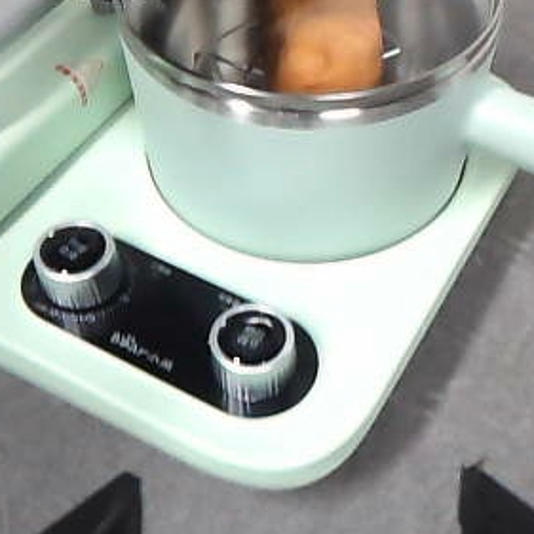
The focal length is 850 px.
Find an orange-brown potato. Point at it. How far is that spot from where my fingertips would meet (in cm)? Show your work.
Where the fingertips would meet: pixel (305, 499), depth ≈ 12.3 cm
Orange-brown potato: pixel (324, 35), depth ≈ 34.2 cm
Forward = object depth − fingertip depth = 34.2 − 12.3 = 21.9 cm
Right of the fingertips ≈ 0.9 cm
Down from the fingertips ≈ -13.3 cm
Straight-line distance = √(forward² + right² + down²) = √(21.9² + 0.9² + (-13.3)²) = 25.6 cm
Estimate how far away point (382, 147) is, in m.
0.324
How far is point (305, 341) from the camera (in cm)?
34.8
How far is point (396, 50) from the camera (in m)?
0.401
